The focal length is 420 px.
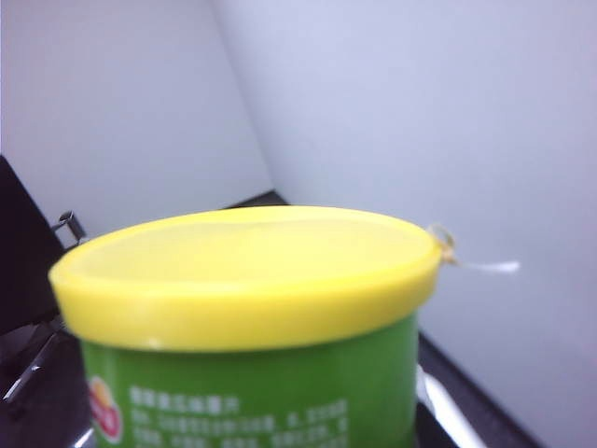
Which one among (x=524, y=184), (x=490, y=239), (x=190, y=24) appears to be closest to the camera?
(x=524, y=184)

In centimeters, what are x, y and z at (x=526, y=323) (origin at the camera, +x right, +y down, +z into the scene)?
(43.4, 19.6, 83.0)

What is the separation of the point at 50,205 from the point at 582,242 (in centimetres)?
287.8

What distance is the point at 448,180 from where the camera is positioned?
2.890ft

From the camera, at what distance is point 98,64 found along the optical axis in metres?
2.390

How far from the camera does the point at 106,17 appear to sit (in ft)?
7.517

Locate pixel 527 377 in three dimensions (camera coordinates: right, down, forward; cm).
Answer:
(47.8, 33.1, 91.0)

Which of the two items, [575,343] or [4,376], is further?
[4,376]

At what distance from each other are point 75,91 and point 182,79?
0.596 m

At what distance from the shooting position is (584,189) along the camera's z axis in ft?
1.878

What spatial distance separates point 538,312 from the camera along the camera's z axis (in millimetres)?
777

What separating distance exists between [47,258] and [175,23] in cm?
154.2

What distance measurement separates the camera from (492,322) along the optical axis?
952 millimetres

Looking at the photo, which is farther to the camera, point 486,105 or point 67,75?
point 67,75

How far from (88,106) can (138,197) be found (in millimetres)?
650

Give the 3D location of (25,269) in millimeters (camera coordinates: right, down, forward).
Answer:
(-1016, 170, 1556)

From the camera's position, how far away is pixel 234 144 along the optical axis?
114.80 inches

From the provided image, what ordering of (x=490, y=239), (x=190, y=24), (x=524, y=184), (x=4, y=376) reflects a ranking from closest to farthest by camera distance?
(x=524, y=184)
(x=490, y=239)
(x=4, y=376)
(x=190, y=24)

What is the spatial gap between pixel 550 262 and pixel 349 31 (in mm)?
692

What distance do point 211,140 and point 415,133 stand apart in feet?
6.997

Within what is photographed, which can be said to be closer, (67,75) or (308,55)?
(308,55)

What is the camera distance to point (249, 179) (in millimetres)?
3104

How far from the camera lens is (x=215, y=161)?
9.613 ft
